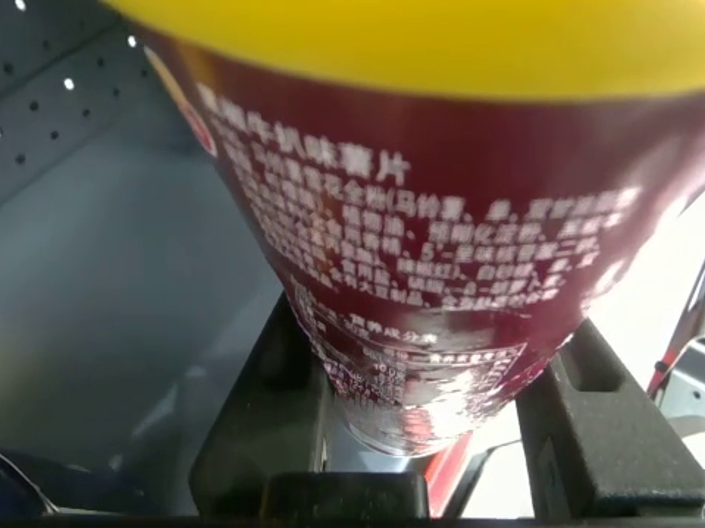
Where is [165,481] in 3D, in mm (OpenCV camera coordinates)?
(-82, 96, 213)

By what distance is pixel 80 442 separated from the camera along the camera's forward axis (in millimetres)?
218

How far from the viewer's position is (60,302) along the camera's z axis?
9.97 inches

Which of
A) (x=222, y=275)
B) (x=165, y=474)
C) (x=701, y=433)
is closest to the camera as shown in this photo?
(x=165, y=474)

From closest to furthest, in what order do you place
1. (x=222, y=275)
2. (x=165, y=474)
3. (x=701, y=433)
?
1. (x=165, y=474)
2. (x=222, y=275)
3. (x=701, y=433)

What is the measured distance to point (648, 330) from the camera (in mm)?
442

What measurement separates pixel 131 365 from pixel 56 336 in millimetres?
41

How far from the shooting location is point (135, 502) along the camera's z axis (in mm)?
197

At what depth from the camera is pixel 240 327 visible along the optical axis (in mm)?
254

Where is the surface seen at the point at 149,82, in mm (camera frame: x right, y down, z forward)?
(-140, -125, 340)

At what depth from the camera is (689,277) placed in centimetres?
47.1

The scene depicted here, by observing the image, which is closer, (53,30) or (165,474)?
(165,474)

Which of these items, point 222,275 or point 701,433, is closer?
point 222,275

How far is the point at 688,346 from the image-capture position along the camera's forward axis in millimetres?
400

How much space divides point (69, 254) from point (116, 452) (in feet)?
0.374

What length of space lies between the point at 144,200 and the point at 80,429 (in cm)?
13.2

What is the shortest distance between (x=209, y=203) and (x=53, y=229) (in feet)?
0.279

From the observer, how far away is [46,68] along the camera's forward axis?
28.6 cm

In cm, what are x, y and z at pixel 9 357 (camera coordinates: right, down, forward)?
(-16.4, 4.5, 23.6)

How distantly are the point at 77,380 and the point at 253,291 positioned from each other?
0.093m

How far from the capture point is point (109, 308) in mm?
254

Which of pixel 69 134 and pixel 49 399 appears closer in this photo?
pixel 49 399

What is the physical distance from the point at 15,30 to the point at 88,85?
1.99 inches
